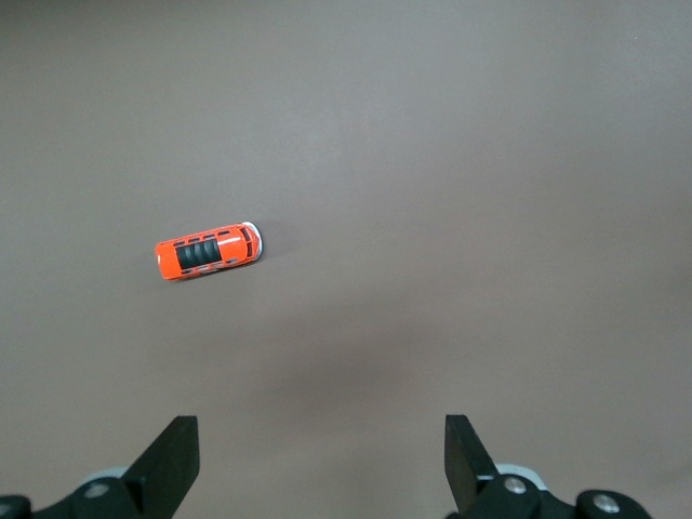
Tell me which of the surface at [196, 442] and the surface at [674, 374] sits nearer to the lens.
a) the surface at [674, 374] b) the surface at [196, 442]
-> b
